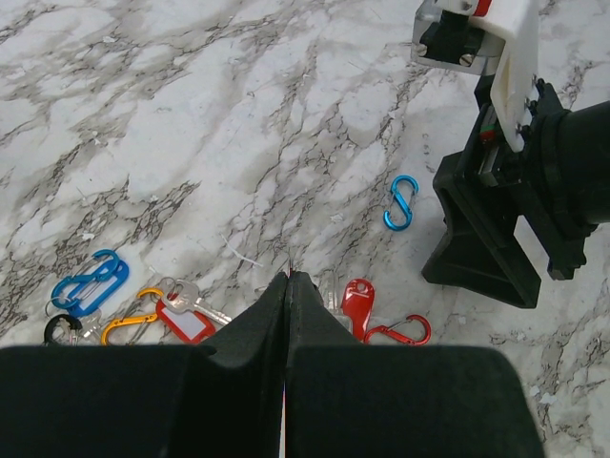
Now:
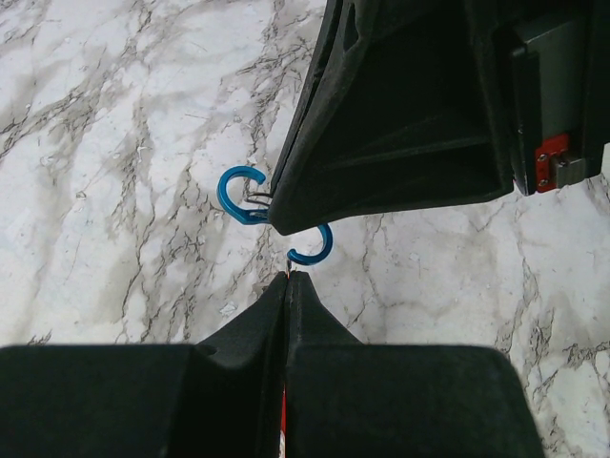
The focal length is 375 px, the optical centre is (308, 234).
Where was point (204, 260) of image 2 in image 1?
[329, 175]
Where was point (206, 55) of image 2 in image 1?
[379, 22]
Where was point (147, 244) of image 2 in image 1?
[289, 147]
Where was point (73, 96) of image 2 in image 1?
[266, 21]
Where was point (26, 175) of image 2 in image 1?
[215, 66]
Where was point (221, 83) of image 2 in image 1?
[385, 48]
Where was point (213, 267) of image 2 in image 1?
[335, 183]
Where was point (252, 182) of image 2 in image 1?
[386, 131]
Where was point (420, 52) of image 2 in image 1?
moved
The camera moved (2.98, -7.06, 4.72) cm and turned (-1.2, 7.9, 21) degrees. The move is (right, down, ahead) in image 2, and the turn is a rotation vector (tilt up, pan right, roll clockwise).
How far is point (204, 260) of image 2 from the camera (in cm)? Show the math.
Match in image 1: (329, 175)
Lens distortion: small
Without the rotation = (329, 175) rotated by (1.2, -7.9, -21) degrees = (254, 173)
Disparity in y = 173 - 260 = -87 px
Pixels from centre = 173 - 234 = -61 px
Depth = (focal length × move down - pixels from centre × move ahead) / disparity = (375 × (-7.06) - (-61) × 4.72) / (-87) = (-2647.5 - (-287.92)) / (-87) = -2359.58 / (-87) = 27.1 cm
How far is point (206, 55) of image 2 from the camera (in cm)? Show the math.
Match in image 1: (379, 22)
Lens distortion: small
Without the rotation = (379, 22) rotated by (1.2, -7.9, -21) degrees = (246, 10)
Disparity in y = 10 - 55 = -45 px
Pixels from centre = 10 - 234 = -224 px
Depth = (focal length × move down - pixels from centre × move ahead) / disparity = (375 × (-7.06) - (-224) × 4.72) / (-45) = (-2647.5 - (-1057.28)) / (-45) = -1590.22 / (-45) = 35.3 cm
